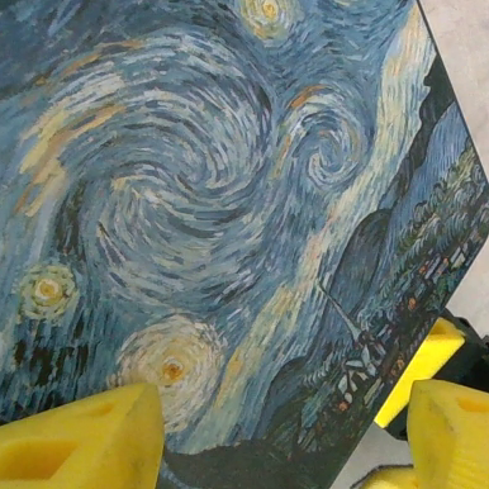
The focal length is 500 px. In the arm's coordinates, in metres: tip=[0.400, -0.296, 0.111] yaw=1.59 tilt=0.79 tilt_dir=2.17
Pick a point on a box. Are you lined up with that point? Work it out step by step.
Box: at (174, 167)
Where the gripper would land, going straight down: (235, 384)
Offset right in the image: about -0.014 m
Offset up in the image: about 0.044 m
Image right, in the arm's axes = (cos(yaw), sin(yaw)) = (cos(1.59), sin(1.59)) = (-0.019, 1.000)
Image up, in the arm's axes = (-sin(yaw), cos(yaw)) = (-1.000, -0.019)
Move = offset right * image right + offset up * image up = -0.014 * (-0.019, 1.000) + 0.044 * (-1.000, -0.019) = (-0.044, -0.015) m
New position = tip + move = (0.400, -0.296) + (-0.044, -0.015) = (0.356, -0.311) m
Distance to move = sqrt((-0.044)^2 + (-0.015)^2) = 0.046 m
Lined up (within 0.02 m)? 0.046 >= 0.02, so no
